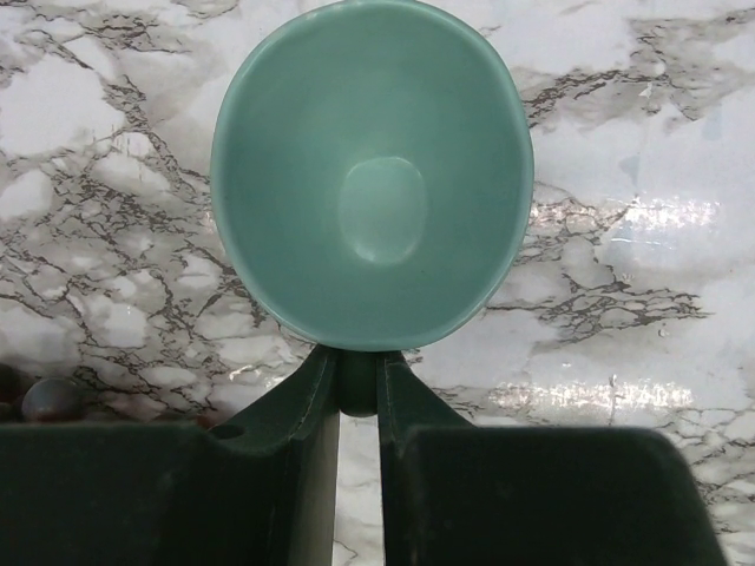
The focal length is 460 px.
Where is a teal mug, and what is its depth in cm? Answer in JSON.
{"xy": [373, 178], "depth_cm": 17.2}
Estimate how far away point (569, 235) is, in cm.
19.3
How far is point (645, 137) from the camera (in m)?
0.186
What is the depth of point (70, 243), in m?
0.207
